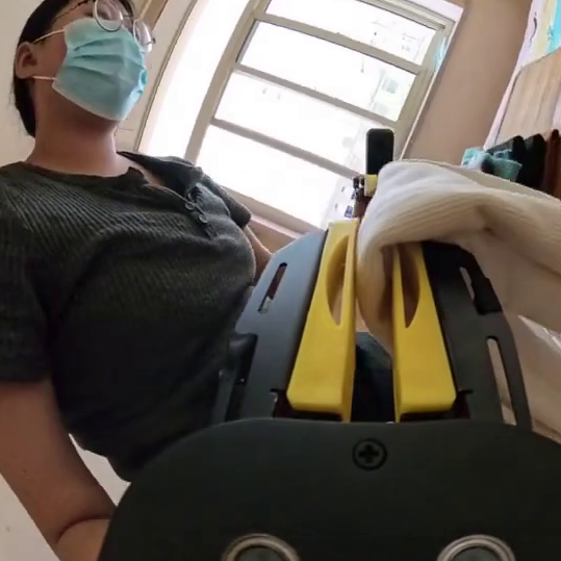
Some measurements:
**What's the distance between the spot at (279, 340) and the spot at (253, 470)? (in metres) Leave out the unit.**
0.035

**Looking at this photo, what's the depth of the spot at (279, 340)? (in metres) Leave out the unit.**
0.079

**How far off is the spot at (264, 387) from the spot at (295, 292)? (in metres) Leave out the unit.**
0.030

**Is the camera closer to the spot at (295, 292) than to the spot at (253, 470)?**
no

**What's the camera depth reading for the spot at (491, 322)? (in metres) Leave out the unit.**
0.066

